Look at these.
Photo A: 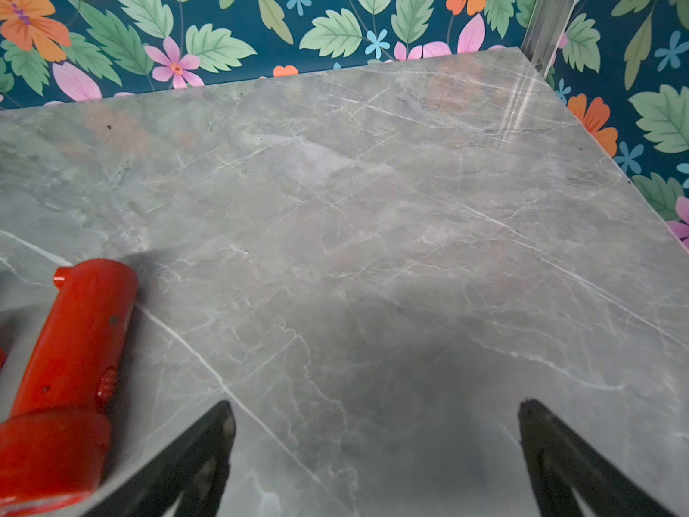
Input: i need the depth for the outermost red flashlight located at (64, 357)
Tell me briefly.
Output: It's about 16.9 centimetres away.
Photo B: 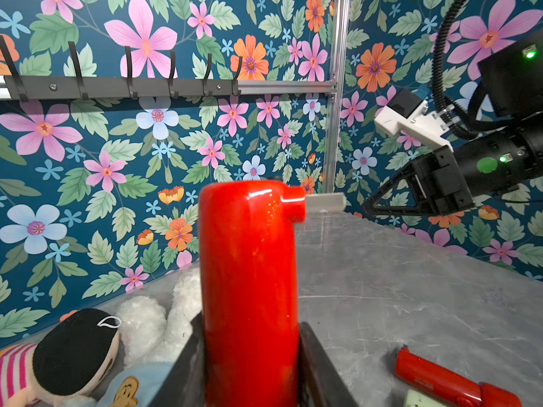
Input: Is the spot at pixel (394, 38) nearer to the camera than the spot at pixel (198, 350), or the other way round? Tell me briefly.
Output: The spot at pixel (198, 350).
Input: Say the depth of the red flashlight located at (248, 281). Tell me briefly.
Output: I'd estimate 6.9 centimetres.
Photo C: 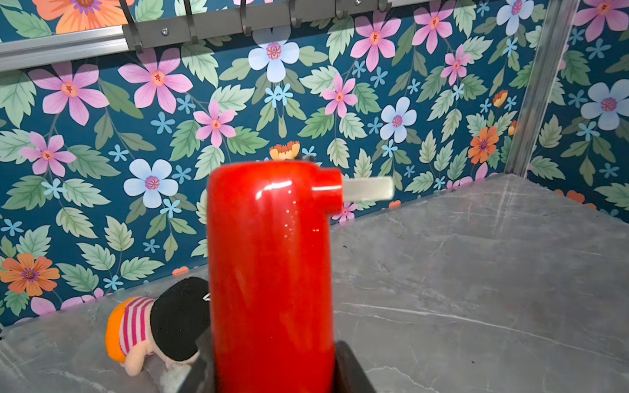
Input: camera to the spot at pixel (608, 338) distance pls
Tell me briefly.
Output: Looks like 42.7 centimetres.
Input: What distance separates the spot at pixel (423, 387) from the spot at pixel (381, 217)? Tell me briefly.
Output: About 34.9 centimetres apart.
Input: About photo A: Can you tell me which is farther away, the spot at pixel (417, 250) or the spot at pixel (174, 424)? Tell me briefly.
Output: The spot at pixel (417, 250) is farther.
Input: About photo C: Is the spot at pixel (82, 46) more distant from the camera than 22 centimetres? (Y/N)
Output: Y
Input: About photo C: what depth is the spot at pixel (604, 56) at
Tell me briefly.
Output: Roughly 61.3 centimetres from the viewpoint.
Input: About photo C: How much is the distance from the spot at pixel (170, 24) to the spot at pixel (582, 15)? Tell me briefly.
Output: About 76.2 centimetres apart.
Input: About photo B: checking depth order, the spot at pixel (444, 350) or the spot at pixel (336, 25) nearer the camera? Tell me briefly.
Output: I'd say the spot at pixel (444, 350).
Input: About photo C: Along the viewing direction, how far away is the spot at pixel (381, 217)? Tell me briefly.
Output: About 67.8 centimetres from the camera.
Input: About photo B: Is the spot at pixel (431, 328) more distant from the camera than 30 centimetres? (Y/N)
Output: Y
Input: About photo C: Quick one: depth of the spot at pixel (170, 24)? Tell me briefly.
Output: Close to 37.9 centimetres.
